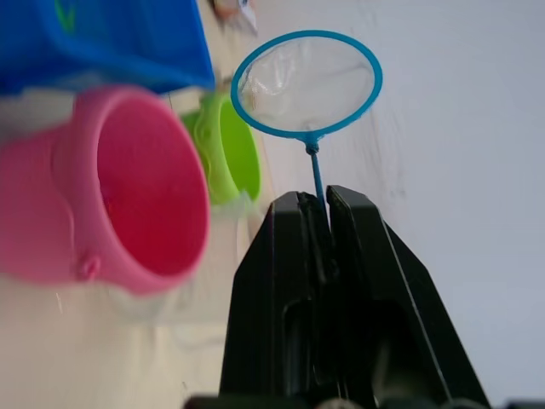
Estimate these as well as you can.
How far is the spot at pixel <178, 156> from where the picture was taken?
The estimated depth of the spot at pixel <178, 156> from the camera is 22.4 cm.
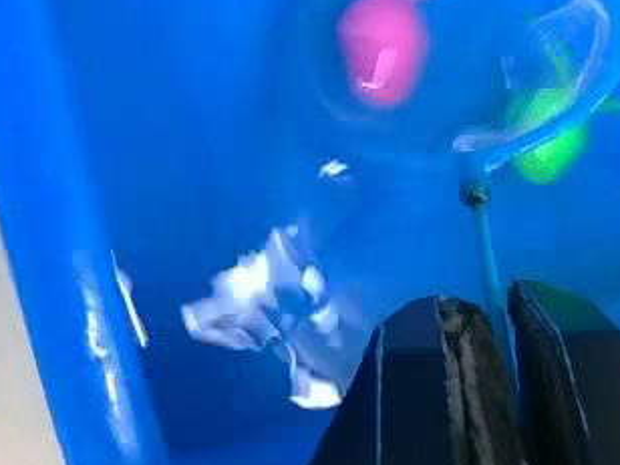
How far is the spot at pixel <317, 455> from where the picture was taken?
The estimated depth of the spot at pixel <317, 455> from the camera is 6.4 cm.
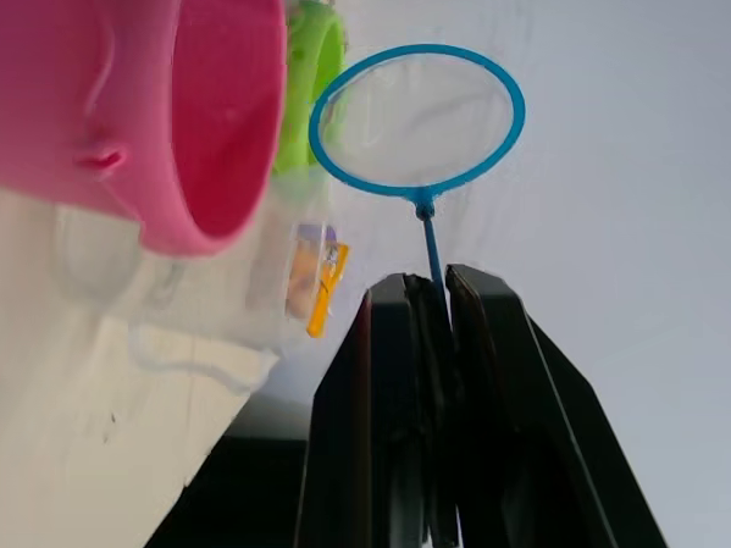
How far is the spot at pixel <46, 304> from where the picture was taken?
The estimated depth of the spot at pixel <46, 304> from the camera is 20.9 cm.
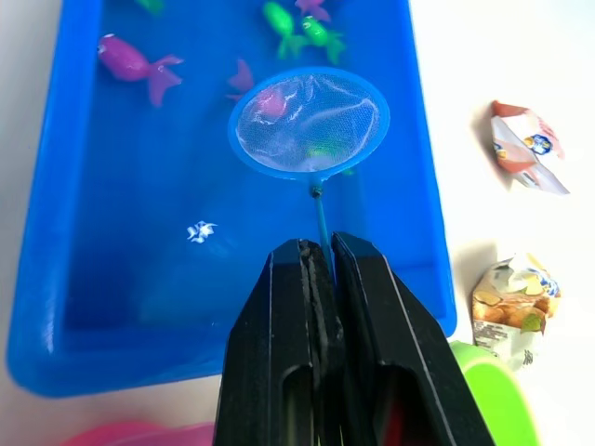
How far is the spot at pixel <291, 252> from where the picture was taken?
The estimated depth of the spot at pixel <291, 252> from the camera is 8.0 cm.
